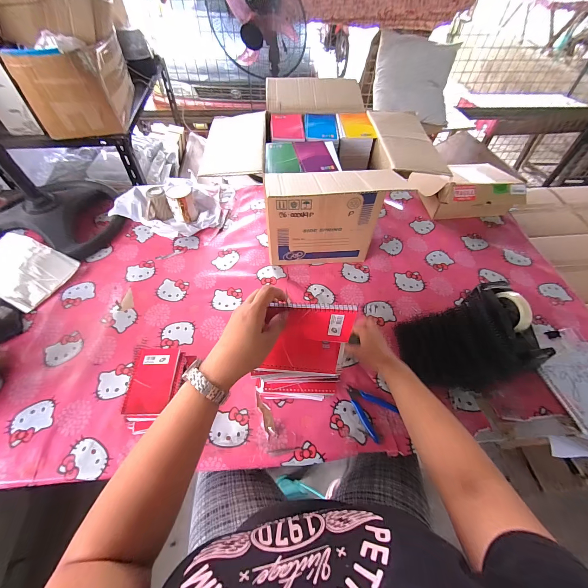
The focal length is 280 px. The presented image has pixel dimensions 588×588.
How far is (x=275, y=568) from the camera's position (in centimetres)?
24.0

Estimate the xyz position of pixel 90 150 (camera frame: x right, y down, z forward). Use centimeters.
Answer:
(-99.6, -70.2, 134.5)

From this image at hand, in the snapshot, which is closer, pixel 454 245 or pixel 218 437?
pixel 218 437

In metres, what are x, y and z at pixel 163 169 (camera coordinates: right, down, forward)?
(-0.571, -0.545, 1.207)

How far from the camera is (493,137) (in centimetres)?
188.5

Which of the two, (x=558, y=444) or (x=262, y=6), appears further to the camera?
(x=262, y=6)

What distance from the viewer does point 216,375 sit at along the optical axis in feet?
1.028

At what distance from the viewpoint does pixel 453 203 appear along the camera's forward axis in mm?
875

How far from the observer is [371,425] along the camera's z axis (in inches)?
21.89

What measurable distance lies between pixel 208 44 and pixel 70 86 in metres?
0.946

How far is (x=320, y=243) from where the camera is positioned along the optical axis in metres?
0.749

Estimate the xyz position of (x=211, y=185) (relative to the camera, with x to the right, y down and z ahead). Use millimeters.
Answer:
(-302, -397, 1008)

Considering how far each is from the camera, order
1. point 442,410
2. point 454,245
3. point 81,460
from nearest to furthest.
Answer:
point 442,410, point 81,460, point 454,245

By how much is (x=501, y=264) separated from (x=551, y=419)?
17.44 inches

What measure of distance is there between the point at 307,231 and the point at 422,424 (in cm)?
48.5

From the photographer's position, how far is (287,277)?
782mm

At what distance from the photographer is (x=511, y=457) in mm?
1036

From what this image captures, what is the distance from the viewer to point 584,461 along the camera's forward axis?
104.5 cm

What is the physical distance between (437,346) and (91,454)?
72.7 cm

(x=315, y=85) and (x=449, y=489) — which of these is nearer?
(x=449, y=489)

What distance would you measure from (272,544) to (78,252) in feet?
2.907

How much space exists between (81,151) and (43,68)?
0.703m

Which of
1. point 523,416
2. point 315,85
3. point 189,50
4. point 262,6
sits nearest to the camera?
point 523,416
